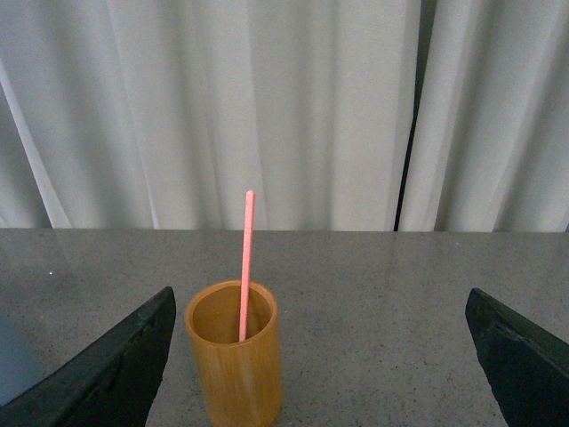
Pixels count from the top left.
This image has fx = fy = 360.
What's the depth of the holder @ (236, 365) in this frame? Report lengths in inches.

About 10.9 inches.

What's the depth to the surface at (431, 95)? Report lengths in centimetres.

About 53.4 centimetres.

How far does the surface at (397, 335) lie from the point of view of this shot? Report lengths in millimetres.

About 439 millimetres.

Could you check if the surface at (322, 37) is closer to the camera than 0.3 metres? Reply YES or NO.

NO.

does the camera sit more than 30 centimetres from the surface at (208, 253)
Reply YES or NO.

YES.

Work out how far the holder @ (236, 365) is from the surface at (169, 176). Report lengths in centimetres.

About 42.1 centimetres.

